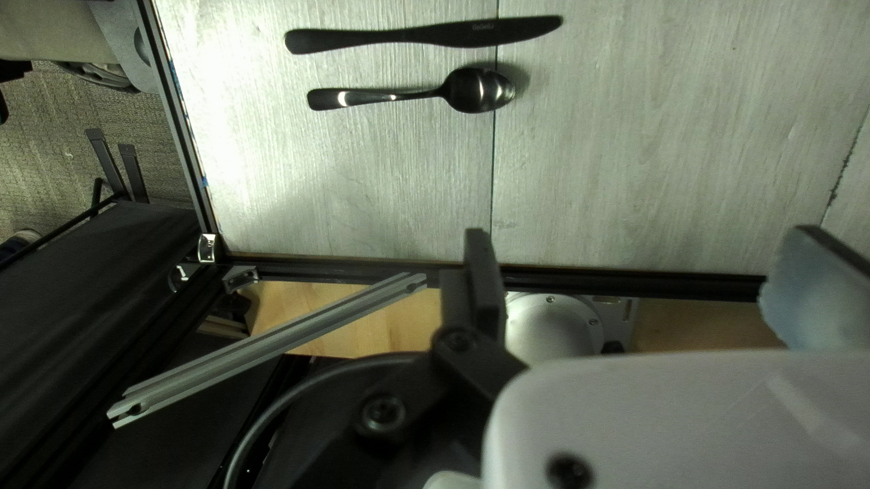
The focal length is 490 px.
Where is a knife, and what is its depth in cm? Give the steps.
Position in the image: (485, 33)
Endpoints: (285, 43), (554, 29)
Size in pixels = √((554 - 285)² + (43 - 29)²) = 269 px
Real size ≈ 23.6 cm
Distance = focal length · real size / size in pixels = 490 · 23.6 / 269 = 43.0 cm
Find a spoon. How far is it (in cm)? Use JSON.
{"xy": [476, 90], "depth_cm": 42.4}
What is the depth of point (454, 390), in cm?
10.3
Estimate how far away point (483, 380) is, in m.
0.098
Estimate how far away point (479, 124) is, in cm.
45.7
